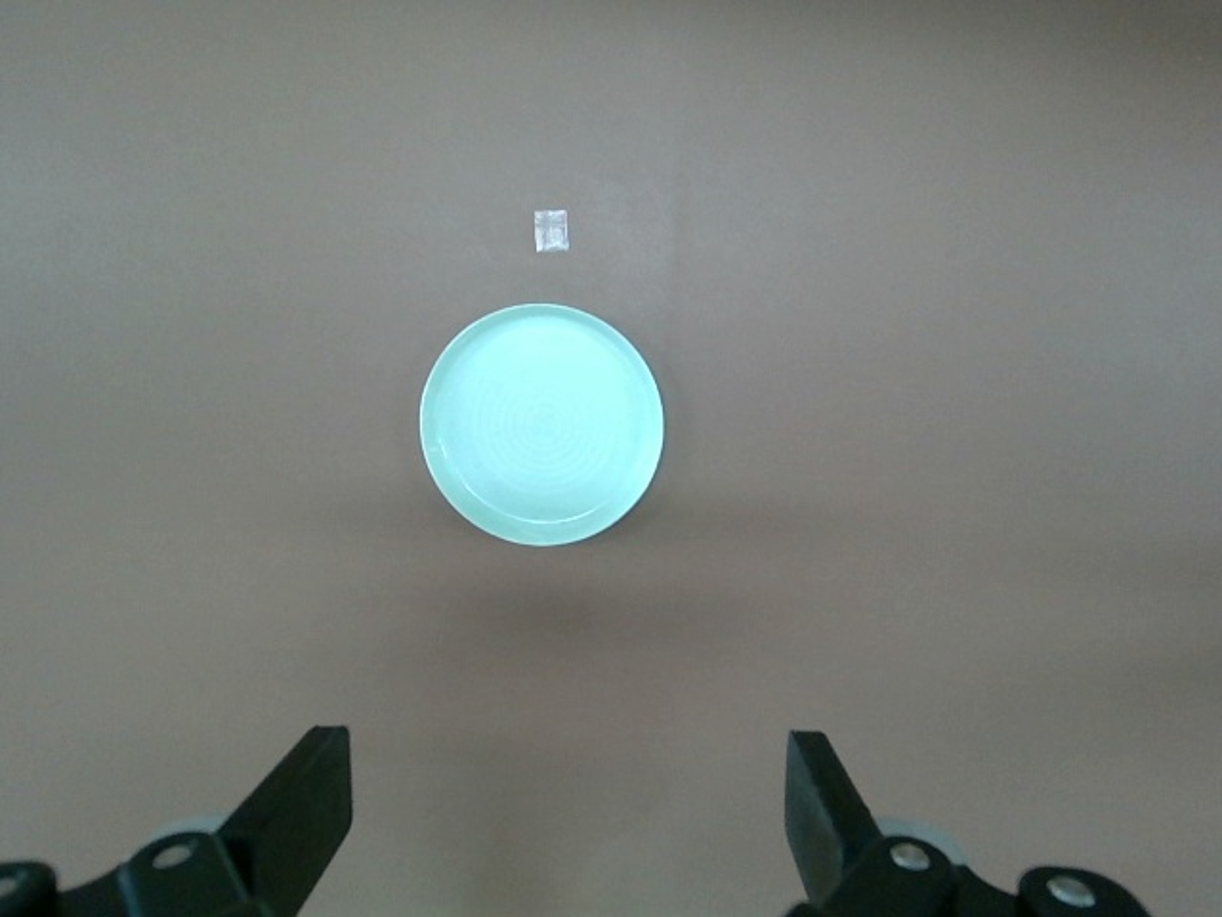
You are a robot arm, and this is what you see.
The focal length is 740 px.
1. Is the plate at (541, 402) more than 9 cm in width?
yes
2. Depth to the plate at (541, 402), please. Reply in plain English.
The z-distance from the camera to the plate at (541, 402) is 57 cm.
